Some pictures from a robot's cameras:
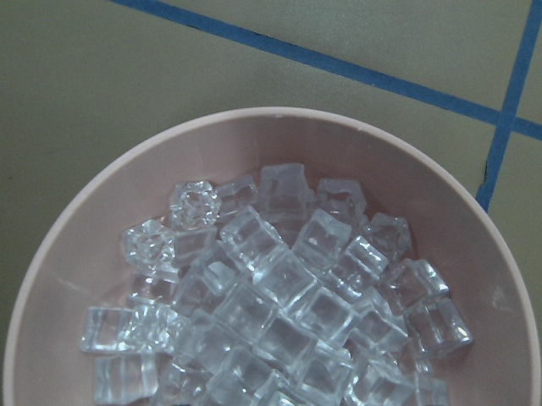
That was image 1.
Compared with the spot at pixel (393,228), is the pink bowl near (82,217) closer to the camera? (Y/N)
Y

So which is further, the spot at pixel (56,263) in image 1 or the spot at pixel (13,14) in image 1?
It's the spot at pixel (13,14) in image 1.

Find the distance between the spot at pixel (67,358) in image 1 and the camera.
I'd estimate 17.5 centimetres.

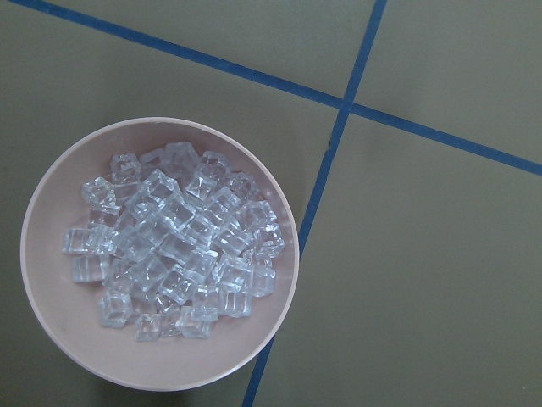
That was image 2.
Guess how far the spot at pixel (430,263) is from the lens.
I'd estimate 38.7 centimetres.

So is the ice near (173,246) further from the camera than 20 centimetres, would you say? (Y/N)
Y

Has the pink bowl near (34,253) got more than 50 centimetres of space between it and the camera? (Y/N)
N

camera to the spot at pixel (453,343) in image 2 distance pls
Somewhere near 39.4 centimetres.

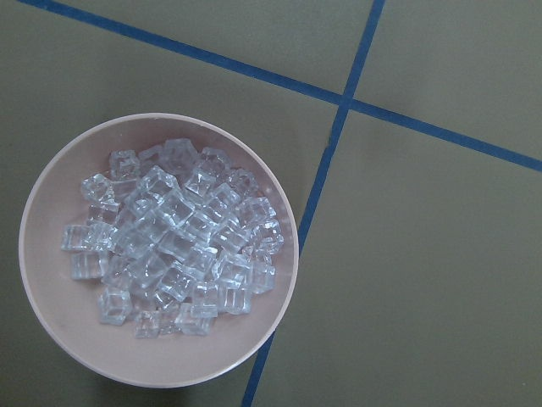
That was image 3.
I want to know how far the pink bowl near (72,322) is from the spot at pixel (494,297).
Around 38.8 centimetres, point to point.

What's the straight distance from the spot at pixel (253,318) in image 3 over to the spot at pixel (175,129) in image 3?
They're about 16.6 centimetres apart.

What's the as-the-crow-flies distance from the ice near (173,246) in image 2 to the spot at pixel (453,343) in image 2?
Approximately 29.3 centimetres.

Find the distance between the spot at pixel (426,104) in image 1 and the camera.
I'd say 25.4 centimetres.

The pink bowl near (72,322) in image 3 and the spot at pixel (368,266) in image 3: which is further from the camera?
The spot at pixel (368,266) in image 3 is more distant.

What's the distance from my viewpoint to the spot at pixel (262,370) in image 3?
It's about 39.3 centimetres away.

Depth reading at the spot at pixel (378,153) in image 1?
16.5 centimetres, roughly.

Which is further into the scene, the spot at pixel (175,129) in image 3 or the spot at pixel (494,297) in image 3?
The spot at pixel (494,297) in image 3 is the farther one.

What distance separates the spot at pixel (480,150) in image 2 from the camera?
Looks like 37.8 centimetres.

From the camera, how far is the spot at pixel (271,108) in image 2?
Maybe 37.2 centimetres.

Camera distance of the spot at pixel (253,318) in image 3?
Roughly 32.8 centimetres.

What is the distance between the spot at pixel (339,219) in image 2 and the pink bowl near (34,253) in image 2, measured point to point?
I'd say 26.0 centimetres.

